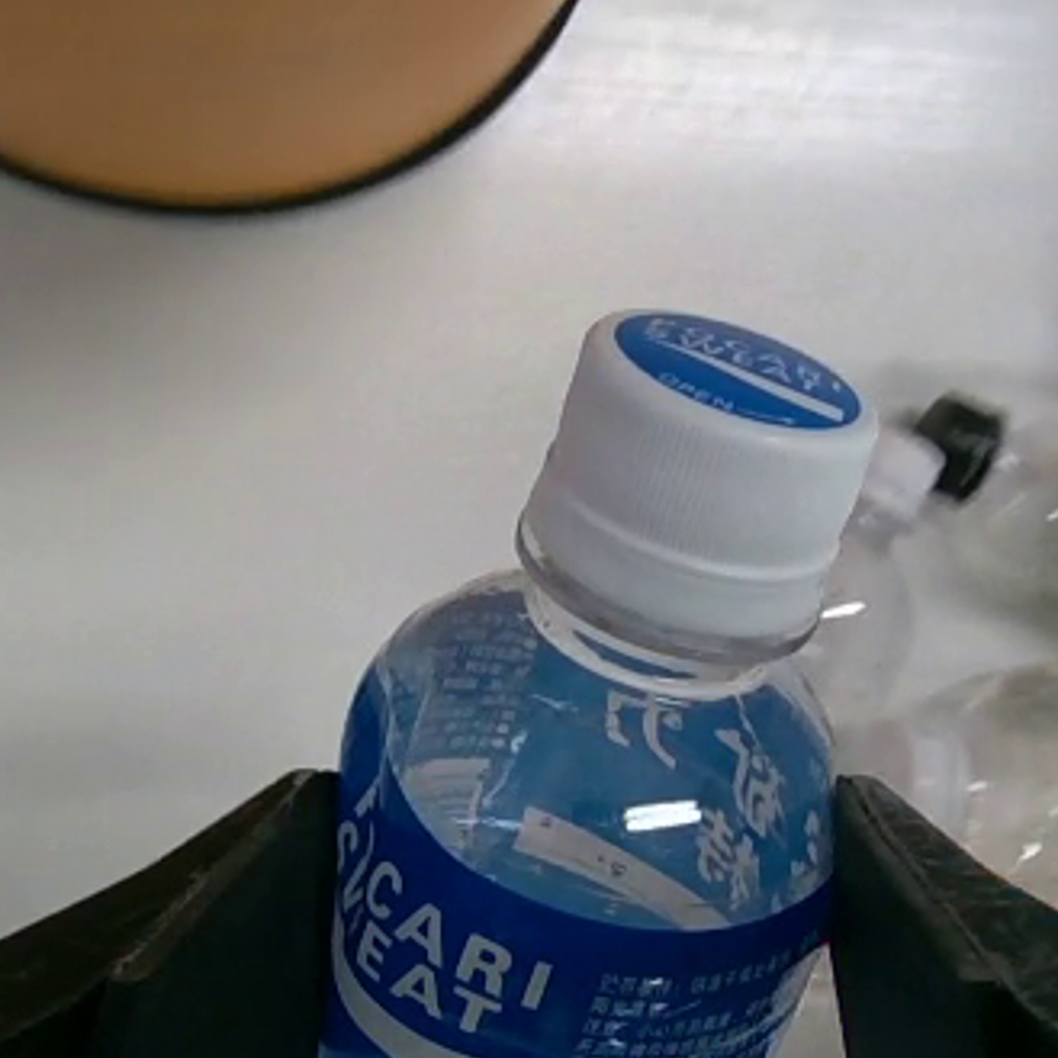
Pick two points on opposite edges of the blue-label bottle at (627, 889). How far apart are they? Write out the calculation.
Physical size ≈ 5.0 cm
Endpoints: (338, 844), (824, 921)
Size in the image = √((824 - 338)² + (921 - 844)²) = 492 px
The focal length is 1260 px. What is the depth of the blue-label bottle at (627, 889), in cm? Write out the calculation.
Depth = focal length · physical size / size in the image = 1260 · 5.0 / 492 = 12.8 cm
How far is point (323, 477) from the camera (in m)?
0.353
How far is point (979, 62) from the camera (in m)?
0.375
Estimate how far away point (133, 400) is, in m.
0.336
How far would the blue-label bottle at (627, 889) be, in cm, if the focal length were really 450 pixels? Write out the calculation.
Depth = focal length · physical size / size in the image = 450 · 5.0 / 492 = 4.6 cm
